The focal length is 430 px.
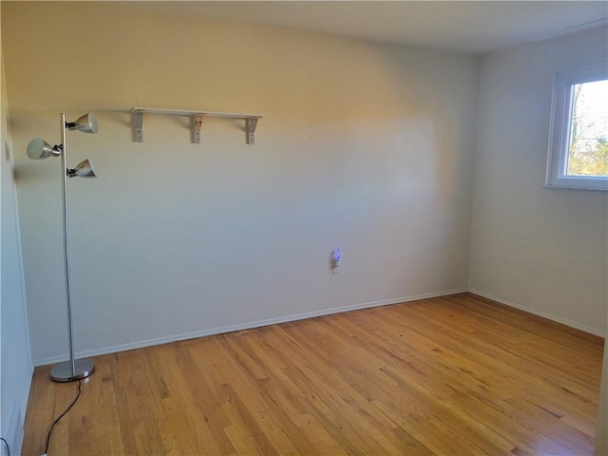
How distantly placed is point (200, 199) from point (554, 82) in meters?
3.04

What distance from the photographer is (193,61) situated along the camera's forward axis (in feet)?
9.99

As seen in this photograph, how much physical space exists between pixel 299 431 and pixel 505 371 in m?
1.47

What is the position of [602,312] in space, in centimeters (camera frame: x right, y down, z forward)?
(232, 65, 331)

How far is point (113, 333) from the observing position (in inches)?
119

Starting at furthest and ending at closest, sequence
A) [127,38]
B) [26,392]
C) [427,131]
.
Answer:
[427,131]
[127,38]
[26,392]

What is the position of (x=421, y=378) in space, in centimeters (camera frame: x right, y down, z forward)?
(74, 94, 268)

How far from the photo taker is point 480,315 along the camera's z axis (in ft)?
12.4

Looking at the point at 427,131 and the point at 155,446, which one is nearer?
the point at 155,446

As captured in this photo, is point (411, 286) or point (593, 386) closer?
point (593, 386)

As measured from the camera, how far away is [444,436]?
6.91 feet

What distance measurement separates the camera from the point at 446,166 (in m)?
4.18

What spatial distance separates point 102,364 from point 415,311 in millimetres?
2606

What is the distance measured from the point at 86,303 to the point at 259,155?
5.36 ft

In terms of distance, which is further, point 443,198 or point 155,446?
point 443,198

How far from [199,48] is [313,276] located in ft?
6.59

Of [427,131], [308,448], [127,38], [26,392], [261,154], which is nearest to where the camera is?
[308,448]

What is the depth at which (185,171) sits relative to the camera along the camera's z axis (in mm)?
3115

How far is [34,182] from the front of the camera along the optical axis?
8.89ft

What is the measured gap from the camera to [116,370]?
2777 millimetres

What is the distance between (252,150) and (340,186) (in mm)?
853

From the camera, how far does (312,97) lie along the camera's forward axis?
3.49m

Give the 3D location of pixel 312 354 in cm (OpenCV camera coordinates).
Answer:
(6, 89, 301)
